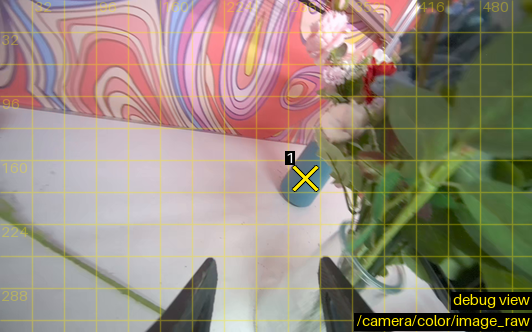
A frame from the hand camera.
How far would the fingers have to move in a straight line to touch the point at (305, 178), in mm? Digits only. 360
